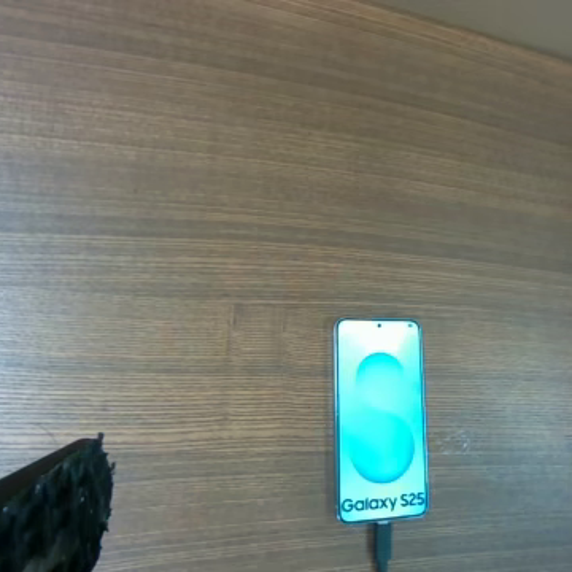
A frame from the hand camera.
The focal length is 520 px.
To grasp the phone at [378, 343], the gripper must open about 6.9 cm.
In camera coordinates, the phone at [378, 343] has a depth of 39.4 cm.
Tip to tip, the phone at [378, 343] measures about 14.5 cm.
